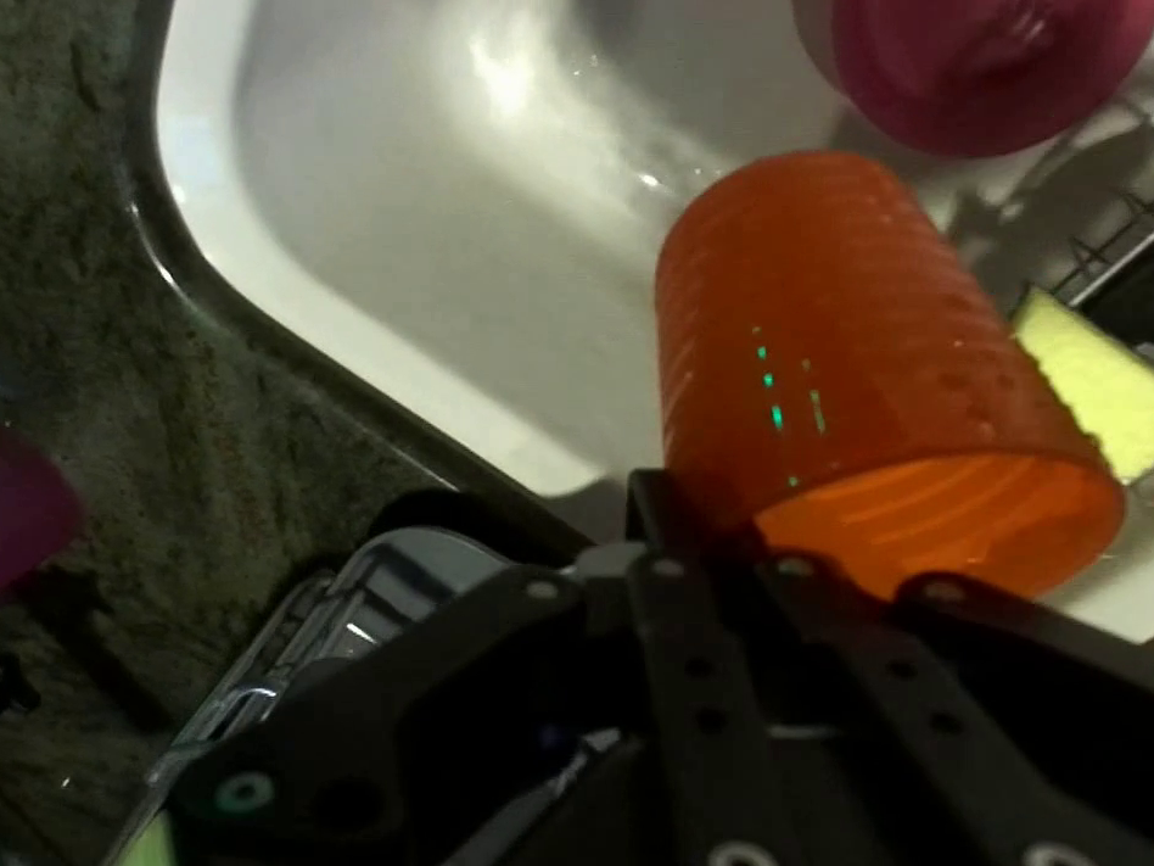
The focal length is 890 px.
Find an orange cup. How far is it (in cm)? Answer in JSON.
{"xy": [874, 436], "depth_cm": 13.0}
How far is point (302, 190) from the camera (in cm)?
37.9
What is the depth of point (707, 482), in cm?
14.9
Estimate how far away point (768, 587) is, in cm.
12.3
